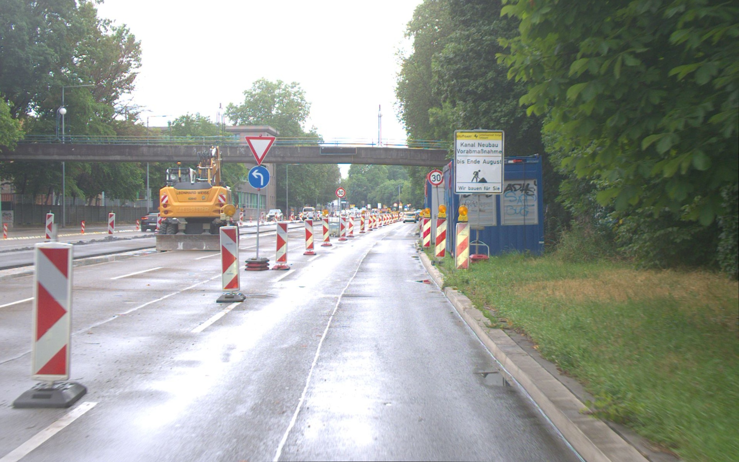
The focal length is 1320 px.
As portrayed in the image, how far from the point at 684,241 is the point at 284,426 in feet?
49.6

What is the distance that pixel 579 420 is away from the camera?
29.9 feet

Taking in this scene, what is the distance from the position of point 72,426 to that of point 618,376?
4121 millimetres

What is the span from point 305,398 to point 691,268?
14.3 meters

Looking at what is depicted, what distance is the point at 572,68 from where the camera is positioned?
1230 centimetres

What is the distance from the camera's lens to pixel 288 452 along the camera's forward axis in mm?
8608

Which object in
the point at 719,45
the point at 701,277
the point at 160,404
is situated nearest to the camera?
the point at 719,45

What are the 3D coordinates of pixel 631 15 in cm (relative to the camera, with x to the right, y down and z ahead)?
(232, -184, 1157)

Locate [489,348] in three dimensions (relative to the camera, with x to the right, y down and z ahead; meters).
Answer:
(1.52, 1.51, 16.42)

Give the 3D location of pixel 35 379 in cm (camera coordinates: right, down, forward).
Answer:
(-303, 139, 1206)

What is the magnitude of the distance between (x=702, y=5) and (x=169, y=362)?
264 inches

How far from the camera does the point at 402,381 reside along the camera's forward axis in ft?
39.6

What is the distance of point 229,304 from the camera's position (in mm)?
21756

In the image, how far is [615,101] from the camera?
10.8m

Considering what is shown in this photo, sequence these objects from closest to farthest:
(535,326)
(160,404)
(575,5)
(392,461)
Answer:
(392,461) → (160,404) → (575,5) → (535,326)

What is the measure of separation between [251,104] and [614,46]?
77.7ft

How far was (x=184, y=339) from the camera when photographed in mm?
15678

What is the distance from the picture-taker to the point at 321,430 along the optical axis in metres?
9.44

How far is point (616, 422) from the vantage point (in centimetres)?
858

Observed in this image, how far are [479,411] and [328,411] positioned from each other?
46.7 inches

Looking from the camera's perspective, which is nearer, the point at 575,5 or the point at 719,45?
the point at 719,45

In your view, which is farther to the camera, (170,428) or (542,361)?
(542,361)

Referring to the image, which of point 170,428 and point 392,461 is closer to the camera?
point 392,461
